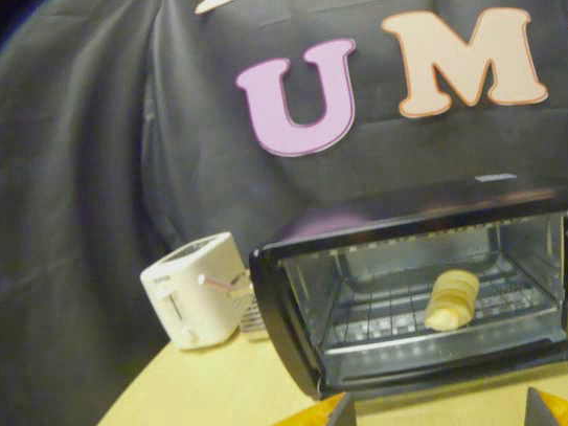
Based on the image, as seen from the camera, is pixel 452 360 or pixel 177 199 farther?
pixel 177 199

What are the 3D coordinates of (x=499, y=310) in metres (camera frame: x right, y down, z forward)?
(0.217, 0.115, 0.287)

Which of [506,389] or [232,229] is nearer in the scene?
[506,389]

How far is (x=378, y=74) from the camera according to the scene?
2.251 ft

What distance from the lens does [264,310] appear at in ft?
0.910

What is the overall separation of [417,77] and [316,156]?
11.69 inches

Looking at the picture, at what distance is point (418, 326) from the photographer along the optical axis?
317 millimetres

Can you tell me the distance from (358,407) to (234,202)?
667mm

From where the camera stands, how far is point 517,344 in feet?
0.823

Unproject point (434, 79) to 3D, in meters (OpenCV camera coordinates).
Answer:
(0.287, -0.346, 0.645)

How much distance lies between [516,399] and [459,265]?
233 millimetres

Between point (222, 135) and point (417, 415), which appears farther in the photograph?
point (222, 135)

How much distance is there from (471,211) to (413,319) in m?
0.173

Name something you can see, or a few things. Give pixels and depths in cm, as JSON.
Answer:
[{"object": "white toaster", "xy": [195, 291], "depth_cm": 50.3}, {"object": "pale bread roll", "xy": [452, 298], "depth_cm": 26.7}, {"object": "black toaster oven", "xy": [496, 198], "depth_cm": 23.7}, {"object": "wooden table", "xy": [182, 397], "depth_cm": 40.7}]

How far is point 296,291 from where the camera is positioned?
0.947 feet

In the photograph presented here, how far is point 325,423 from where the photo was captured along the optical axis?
10.7 centimetres

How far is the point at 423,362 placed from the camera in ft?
0.930

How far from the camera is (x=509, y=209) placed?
215mm
